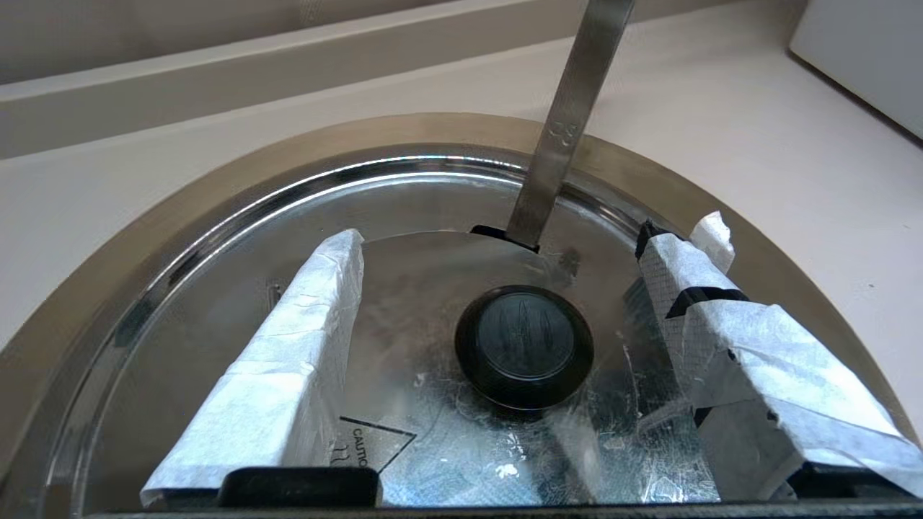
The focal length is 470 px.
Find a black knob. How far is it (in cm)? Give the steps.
Pixel: (524, 347)
Edges: (476, 299), (571, 394)
Span in pixels = √((571 - 476)² + (394 - 299)²) = 134 px
Actual span ≈ 4.4 cm
Depth = focal length · actual span / span in pixels = 470 · 4.4 / 134 = 15.4 cm
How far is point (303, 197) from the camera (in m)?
0.199
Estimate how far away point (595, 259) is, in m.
0.188
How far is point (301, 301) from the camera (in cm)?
9.1
